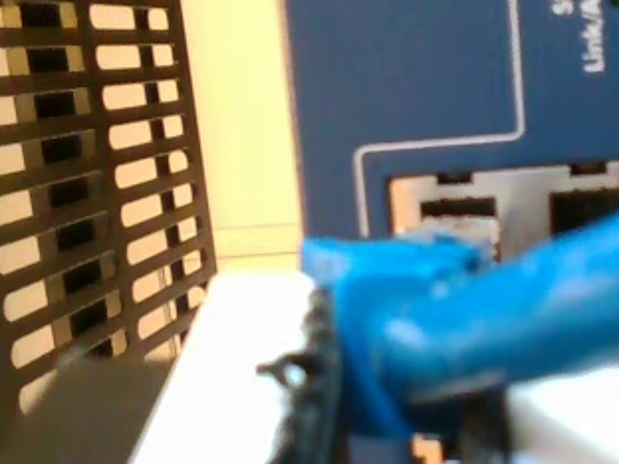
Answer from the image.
Q1. Determine whether point (538, 419) is located at a distance greater than 100 mm from the camera. Reply YES or NO.
A1. NO

Q2. Determine whether point (245, 441) is located at a distance greater than 100 mm from the camera. Reply YES or NO.
A2. NO

Q3. Determine whether point (74, 282) is located at a distance greater than 870 mm from the camera. Reply YES or NO.
A3. NO

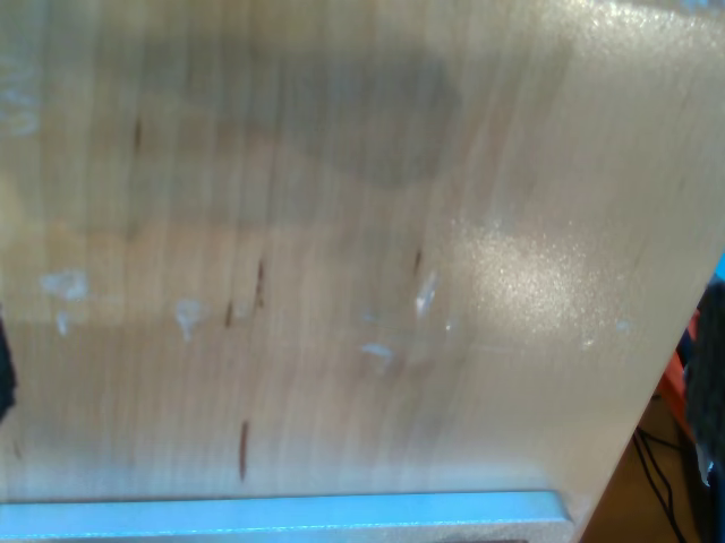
Q4. Determine whether point (197, 378) is located at a distance greater than 90 mm from the camera. Reply YES or NO.
A4. YES

Q5. Determine whether point (472, 447) is located at a distance greater than 100 mm from the camera. Reply YES or NO.
A5. YES

Q6. Determine whether point (649, 102) is located at a distance greater than 81 mm from the camera. Reply YES or NO.
A6. YES

